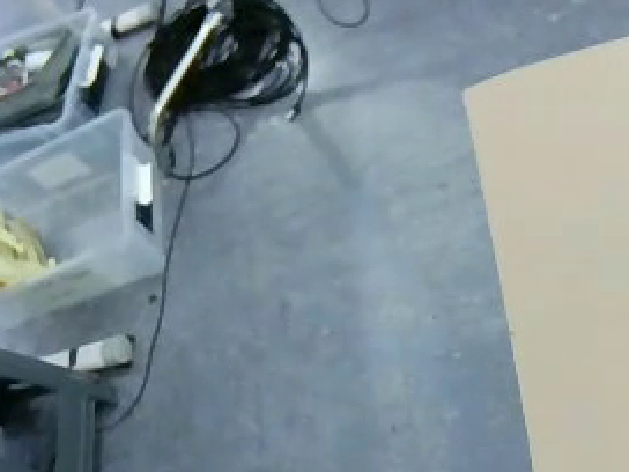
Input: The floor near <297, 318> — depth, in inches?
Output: 65 inches.
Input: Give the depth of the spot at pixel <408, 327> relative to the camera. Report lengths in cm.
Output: 154 centimeters.
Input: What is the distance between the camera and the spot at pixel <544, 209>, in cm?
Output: 51 centimeters.
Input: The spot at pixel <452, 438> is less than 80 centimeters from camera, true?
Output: Nope.
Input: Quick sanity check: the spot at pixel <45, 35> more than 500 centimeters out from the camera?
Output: Nope.
